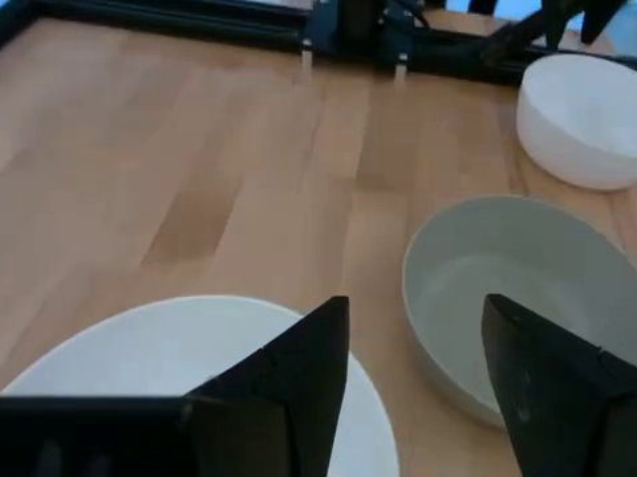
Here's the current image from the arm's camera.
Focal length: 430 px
Input: Exercise: find the lateral displacement from the fingertips to the white bowl at [162, 365]. Use cm.
Output: 11.8 cm to the left
Input: Looking at the wrist camera feed, what's the up/down separation between the white bowl at [162, 365] and the gripper's pointing line, in cm?
Output: 7.6 cm down
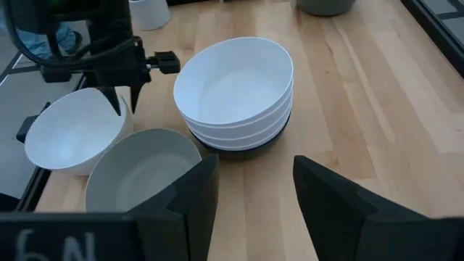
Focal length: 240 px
Input: Exercise: find the lateral displacement from the fingertips to the white bowl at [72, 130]. Use cm.
Output: 30.0 cm to the left
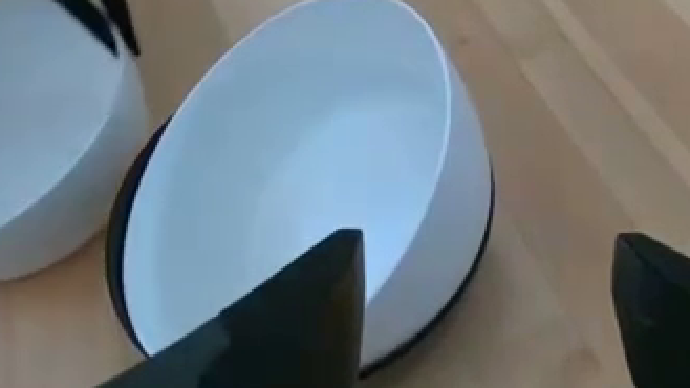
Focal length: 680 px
Input: Exercise: find the lateral displacement from the fingertips to the black bowl at [116, 254]. Use cm.
Output: 14.2 cm to the left
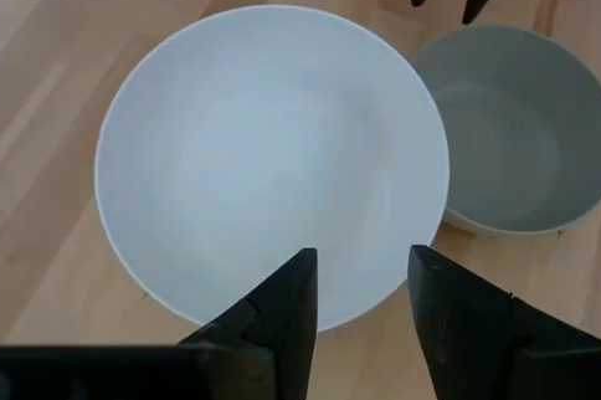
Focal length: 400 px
Input: Exercise: find the lateral displacement from the fingertips to the top white bowl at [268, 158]. Use cm.
Output: 4.3 cm to the left
